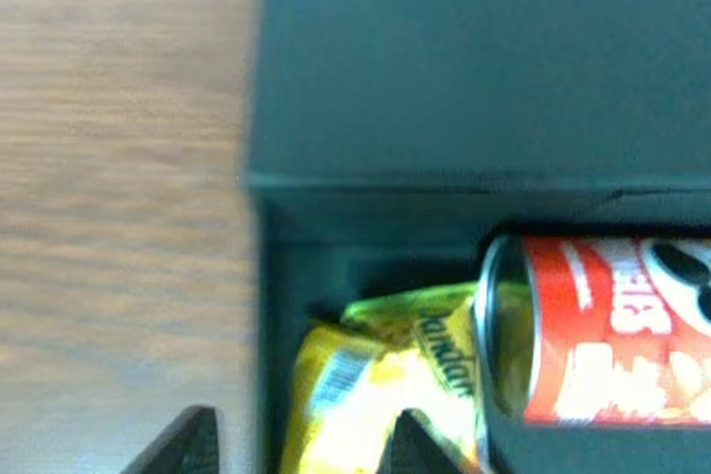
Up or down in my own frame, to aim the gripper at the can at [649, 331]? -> down
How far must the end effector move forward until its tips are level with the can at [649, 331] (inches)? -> 3.2 in
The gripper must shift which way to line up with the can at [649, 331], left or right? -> right
